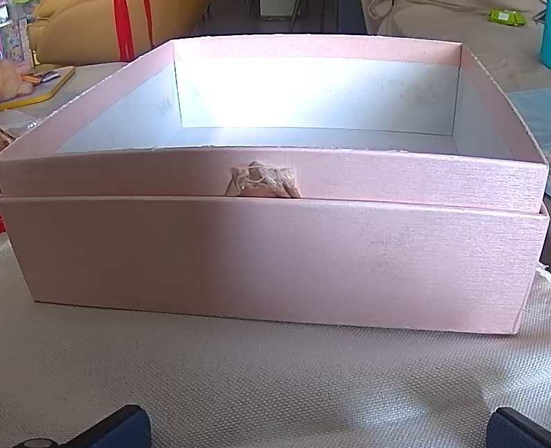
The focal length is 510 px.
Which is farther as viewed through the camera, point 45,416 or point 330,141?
point 330,141

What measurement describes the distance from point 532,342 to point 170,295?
0.439ft

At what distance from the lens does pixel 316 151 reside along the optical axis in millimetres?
151

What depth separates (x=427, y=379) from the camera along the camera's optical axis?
0.156 m

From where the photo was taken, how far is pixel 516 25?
1266 millimetres

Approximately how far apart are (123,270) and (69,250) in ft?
0.077

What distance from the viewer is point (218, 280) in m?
0.179

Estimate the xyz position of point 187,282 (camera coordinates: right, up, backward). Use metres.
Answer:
(-0.032, -0.021, -0.182)

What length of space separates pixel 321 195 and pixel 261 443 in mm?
77

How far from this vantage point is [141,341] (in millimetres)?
181

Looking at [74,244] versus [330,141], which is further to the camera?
[330,141]

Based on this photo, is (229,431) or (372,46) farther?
(372,46)

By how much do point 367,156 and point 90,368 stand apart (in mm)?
119

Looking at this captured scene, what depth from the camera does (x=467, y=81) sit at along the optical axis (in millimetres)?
282

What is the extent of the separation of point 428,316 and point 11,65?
3.407 feet

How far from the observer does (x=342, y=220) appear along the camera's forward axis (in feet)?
0.520

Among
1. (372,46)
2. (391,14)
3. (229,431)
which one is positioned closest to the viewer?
(229,431)

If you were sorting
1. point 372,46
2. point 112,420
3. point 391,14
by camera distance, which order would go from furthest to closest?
point 391,14 → point 372,46 → point 112,420

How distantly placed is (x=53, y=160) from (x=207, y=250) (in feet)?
0.210

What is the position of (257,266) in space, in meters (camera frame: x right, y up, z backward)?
(-0.006, -0.014, -0.173)

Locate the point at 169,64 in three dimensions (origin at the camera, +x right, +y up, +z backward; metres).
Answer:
(-0.070, 0.106, -0.324)

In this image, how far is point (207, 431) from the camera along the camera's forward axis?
5.72 inches

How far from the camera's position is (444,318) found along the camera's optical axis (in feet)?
0.558
